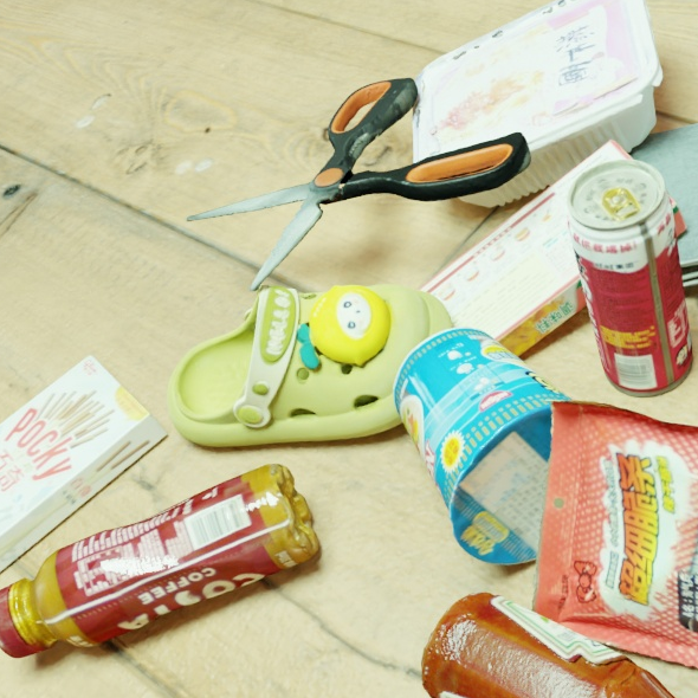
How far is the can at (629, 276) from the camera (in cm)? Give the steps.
Edge pixels: (611, 161), (653, 395)
Physical span across the line of sight: about 12.8 cm
Span in the image = sqrt((653 - 611)^2 + (395 - 161)^2) = 238 px
Focal length: about 1090 px
Distance from the camera = focal length * physical span / span in the image = 1090 * 12.8 / 238 = 58.6 cm
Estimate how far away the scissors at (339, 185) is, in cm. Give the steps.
Edge pixels: (252, 280), (528, 163)
Physical span across the line of sight: about 18.8 cm
Span in the image = sqrt((528 - 252)^2 + (280 - 163)^2) = 300 px
Distance from the camera = focal length * physical span / span in the image = 1090 * 18.8 / 300 = 68.3 cm
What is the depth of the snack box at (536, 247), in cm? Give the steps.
Edge pixels: (439, 300), (628, 154)
Physical span across the line of sight: about 14.5 cm
Span in the image = sqrt((628 - 439)^2 + (300 - 154)^2) = 239 px
Distance from the camera = focal length * physical span / span in the image = 1090 * 14.5 / 239 = 66.1 cm
